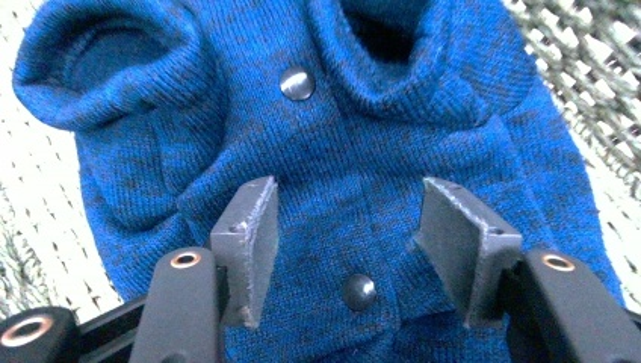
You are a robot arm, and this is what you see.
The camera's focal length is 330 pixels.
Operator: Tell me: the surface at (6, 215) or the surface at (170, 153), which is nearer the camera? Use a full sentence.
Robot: Measured from the camera, the closer of the surface at (6, 215) and the surface at (170, 153) is the surface at (170, 153).
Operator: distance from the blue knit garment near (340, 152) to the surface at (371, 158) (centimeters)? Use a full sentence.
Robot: Going straight from the blue knit garment near (340, 152) to the surface at (371, 158) covers 1.1 centimeters.
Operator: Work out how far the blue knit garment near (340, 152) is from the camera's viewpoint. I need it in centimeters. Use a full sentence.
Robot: From the lens, the blue knit garment near (340, 152) is about 11.7 centimeters away.
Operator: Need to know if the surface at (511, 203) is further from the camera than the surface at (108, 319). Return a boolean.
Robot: True
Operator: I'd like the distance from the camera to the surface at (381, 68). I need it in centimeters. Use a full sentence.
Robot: The range from the camera to the surface at (381, 68) is 11.1 centimeters.
